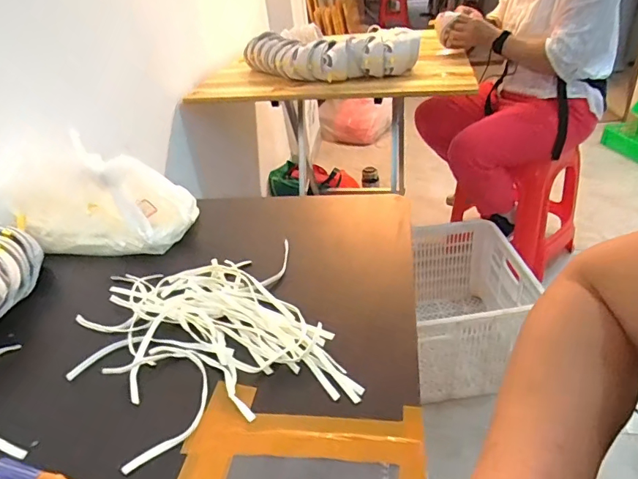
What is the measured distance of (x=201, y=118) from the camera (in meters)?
1.66

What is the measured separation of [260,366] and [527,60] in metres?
1.46

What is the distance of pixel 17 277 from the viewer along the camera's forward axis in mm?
600

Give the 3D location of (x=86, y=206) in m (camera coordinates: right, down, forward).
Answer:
(-0.372, -0.053, 0.762)

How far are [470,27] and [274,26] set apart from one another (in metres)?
1.08

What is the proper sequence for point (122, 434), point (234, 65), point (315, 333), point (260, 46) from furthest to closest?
point (234, 65)
point (260, 46)
point (315, 333)
point (122, 434)

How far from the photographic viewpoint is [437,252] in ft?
5.08

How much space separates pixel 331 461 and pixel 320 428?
0.03 meters

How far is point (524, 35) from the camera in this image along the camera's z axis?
4.678 feet

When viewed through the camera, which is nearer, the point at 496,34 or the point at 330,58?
the point at 330,58

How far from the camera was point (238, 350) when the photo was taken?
485 mm

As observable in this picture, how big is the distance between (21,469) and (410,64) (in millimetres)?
1261

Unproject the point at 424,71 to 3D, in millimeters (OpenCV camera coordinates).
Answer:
(321, -508, 1379)

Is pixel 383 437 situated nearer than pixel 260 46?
Yes

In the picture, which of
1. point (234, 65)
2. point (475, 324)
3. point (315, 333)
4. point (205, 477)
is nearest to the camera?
point (205, 477)

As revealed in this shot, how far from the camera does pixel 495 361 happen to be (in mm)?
1251

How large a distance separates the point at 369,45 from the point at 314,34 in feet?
1.51

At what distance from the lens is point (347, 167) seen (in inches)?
111.74

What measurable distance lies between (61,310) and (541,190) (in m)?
1.54

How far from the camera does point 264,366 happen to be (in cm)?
47.6

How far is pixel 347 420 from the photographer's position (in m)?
0.42

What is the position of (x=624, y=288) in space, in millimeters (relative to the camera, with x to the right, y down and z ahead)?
(202, 33, 294)

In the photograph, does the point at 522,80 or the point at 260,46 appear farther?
the point at 522,80
